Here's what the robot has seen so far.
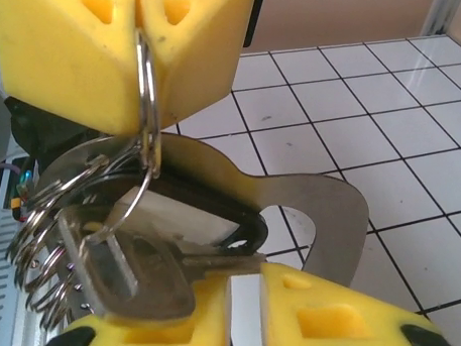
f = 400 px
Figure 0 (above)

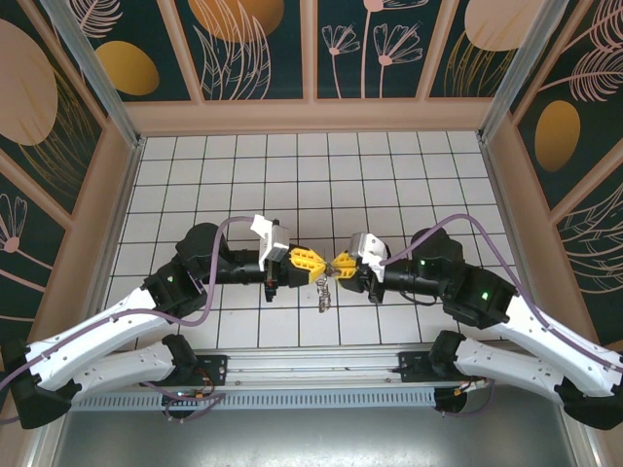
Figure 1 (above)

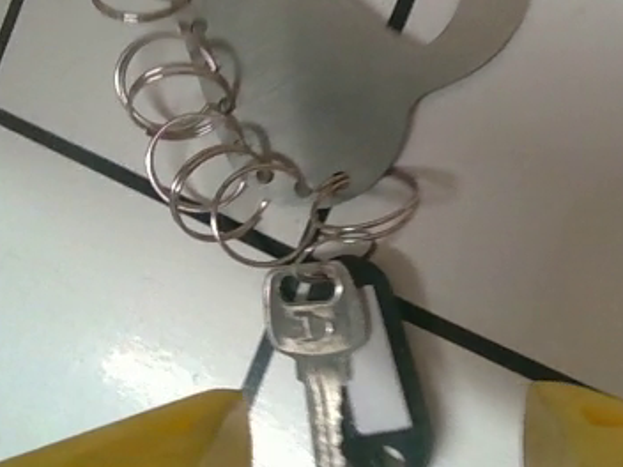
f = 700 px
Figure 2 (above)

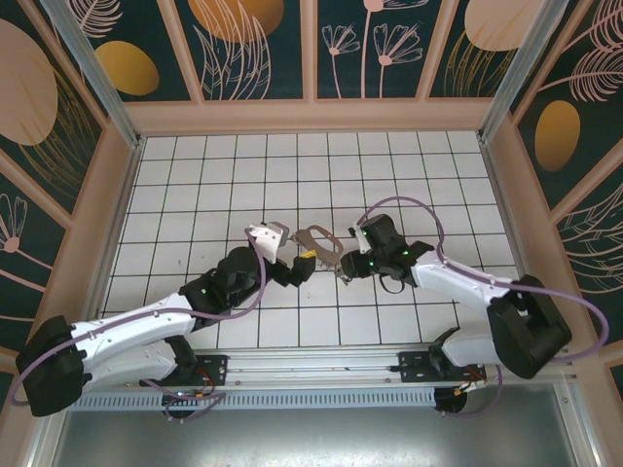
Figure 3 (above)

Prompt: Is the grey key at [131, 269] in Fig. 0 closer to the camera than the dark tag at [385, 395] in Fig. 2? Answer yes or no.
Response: yes

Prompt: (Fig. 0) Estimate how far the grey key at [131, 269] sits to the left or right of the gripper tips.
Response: left by 0.021 m

